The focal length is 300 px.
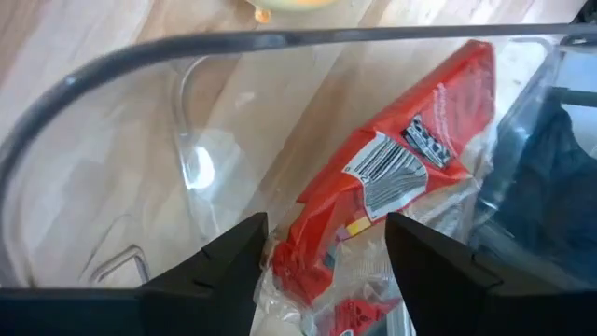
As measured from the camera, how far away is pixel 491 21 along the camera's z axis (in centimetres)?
20.3

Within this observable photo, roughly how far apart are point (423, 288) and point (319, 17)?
12.5 centimetres

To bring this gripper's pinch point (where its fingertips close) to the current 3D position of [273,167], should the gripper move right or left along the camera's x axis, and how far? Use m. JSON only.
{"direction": "left", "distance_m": 0.025}

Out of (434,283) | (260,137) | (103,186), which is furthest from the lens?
(260,137)

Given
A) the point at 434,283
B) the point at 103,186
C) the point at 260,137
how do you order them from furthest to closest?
the point at 260,137 → the point at 103,186 → the point at 434,283

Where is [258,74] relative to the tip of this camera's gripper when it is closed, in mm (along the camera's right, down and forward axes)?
(-30, -65, 33)

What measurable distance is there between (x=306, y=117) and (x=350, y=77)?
1.32 inches

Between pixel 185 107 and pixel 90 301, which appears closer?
pixel 90 301

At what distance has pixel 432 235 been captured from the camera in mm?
84

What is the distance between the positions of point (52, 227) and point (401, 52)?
7.80 inches

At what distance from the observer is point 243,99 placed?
14.4cm

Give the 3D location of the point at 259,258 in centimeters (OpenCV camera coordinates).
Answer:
(-1.2, 2.6, 9.0)

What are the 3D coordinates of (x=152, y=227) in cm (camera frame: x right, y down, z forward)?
(-7.5, 2.9, 15.2)

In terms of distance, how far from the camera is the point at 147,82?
0.122m

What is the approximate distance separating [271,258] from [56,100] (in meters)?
0.099

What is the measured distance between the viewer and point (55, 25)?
0.333 feet

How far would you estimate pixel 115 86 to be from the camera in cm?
11.7

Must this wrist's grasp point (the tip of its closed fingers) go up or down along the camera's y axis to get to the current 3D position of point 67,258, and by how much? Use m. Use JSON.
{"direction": "down", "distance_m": 0.022}

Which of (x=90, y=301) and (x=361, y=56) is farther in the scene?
(x=361, y=56)

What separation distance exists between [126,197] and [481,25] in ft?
0.779

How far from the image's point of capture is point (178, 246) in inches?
6.48

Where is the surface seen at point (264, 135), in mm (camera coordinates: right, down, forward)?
(-19, -18, 159)

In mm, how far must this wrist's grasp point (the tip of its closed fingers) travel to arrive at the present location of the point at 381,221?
19

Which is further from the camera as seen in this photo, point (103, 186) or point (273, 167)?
point (273, 167)

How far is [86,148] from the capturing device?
0.122m

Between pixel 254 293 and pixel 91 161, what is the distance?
93 millimetres

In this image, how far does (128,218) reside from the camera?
144mm
